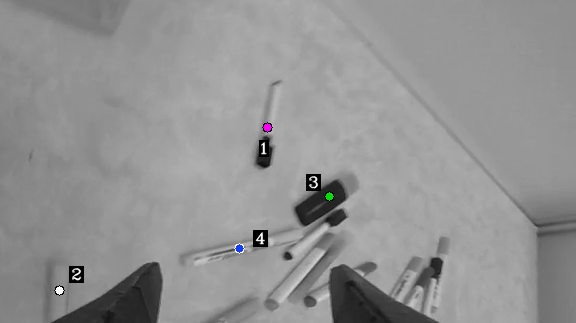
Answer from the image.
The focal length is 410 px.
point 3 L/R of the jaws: right
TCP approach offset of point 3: 23.6 centimeters
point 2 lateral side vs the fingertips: left
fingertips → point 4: 23.0 centimeters
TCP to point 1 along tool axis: 27.3 centimeters
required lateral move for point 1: right
